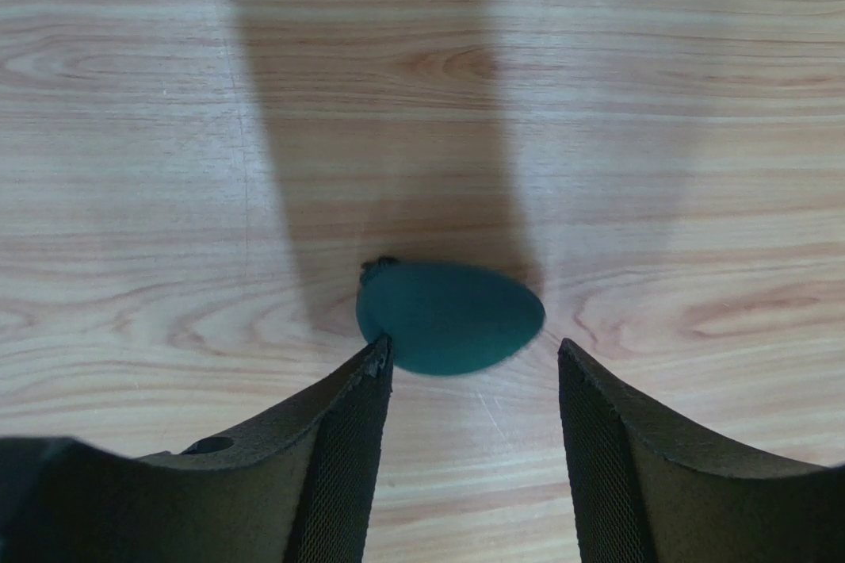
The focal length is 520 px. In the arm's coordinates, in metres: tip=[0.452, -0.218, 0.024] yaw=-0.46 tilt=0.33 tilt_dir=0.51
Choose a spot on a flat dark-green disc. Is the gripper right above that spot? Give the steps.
Flat dark-green disc: at (449, 315)
Spot straight below the gripper: (473, 348)
Error right in the picture ≈ -0.007 m
Error up in the picture ≈ 0.013 m
Picture right, in the arm's axes = (cos(yaw), sin(yaw)) = (cos(-0.46), sin(-0.46)) = (0.896, -0.444)
Picture up, in the arm's axes = (-sin(yaw), cos(yaw)) = (0.444, 0.896)
Move = error right × picture right + error up × picture up = -0.007 × (0.896, -0.444) + 0.013 × (0.444, 0.896) = (-0.001, 0.015) m
New position = tip + move = (0.452, -0.218) + (-0.001, 0.015) = (0.451, -0.203) m
Length of the move = √((-0.001)² + 0.015²) = 0.015 m
Lined up (within 0.02 m)? 0.015 < 0.02, so yes
